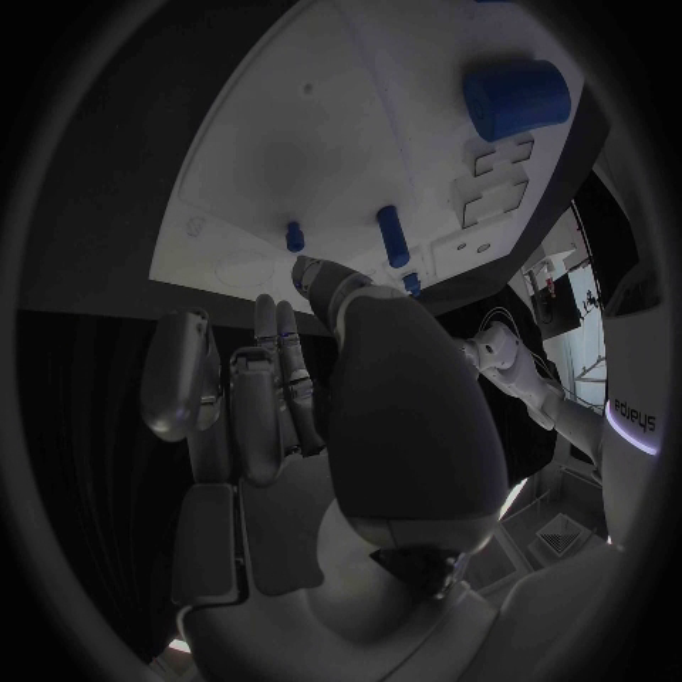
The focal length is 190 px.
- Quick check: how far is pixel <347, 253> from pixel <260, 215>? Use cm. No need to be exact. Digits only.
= 9
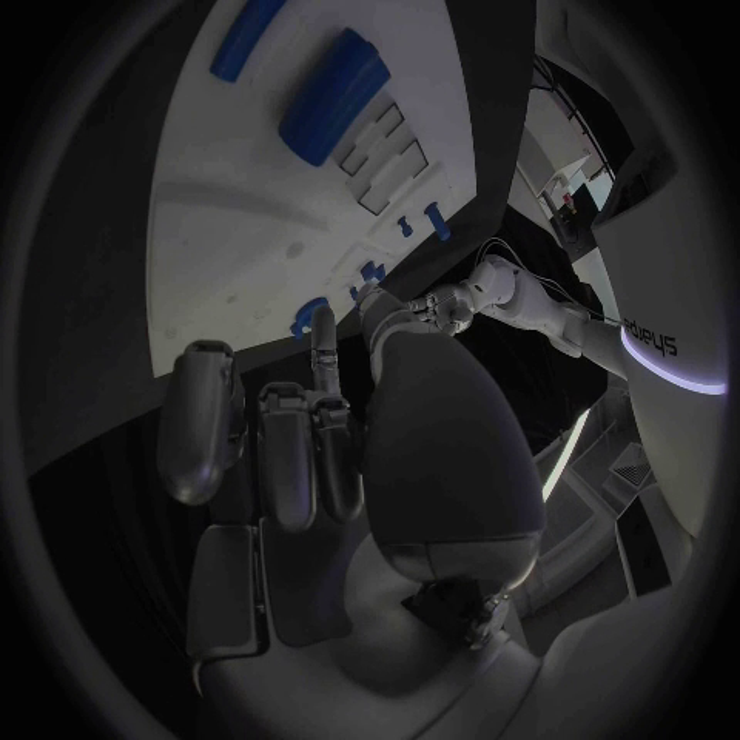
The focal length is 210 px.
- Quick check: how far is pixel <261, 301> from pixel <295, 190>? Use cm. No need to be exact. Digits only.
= 12
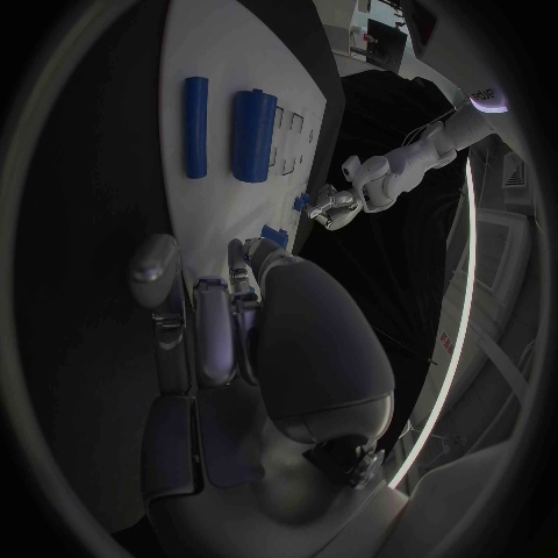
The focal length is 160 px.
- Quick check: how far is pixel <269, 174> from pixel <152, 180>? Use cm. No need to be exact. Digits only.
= 15
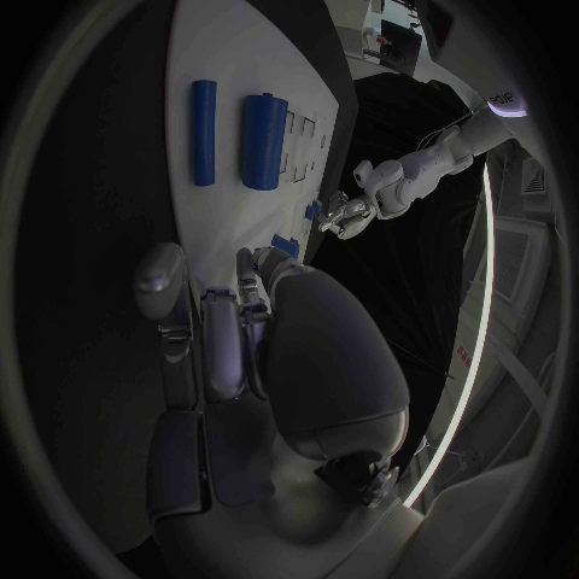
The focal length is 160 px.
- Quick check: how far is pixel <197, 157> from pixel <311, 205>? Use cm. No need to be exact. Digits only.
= 32
